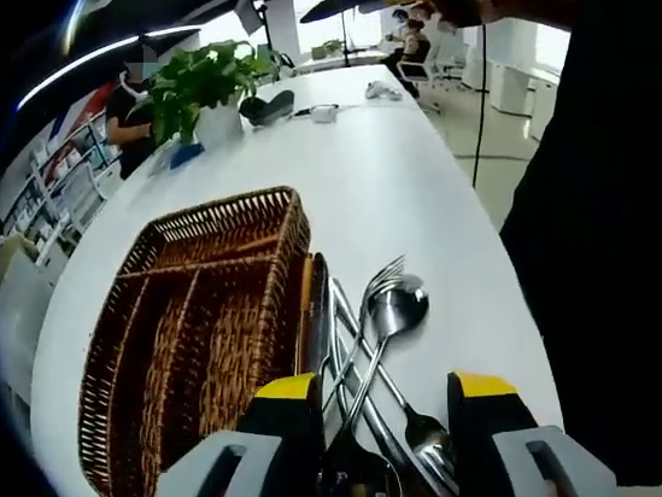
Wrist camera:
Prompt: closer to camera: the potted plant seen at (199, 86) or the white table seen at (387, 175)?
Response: the white table

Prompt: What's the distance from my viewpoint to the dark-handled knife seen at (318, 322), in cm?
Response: 19.7 centimetres

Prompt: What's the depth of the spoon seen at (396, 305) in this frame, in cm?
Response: 18.3 centimetres

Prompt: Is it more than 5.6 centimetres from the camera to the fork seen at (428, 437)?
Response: yes

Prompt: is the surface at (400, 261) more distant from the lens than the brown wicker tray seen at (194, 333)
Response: yes

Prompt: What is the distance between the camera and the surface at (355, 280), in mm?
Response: 221 millimetres

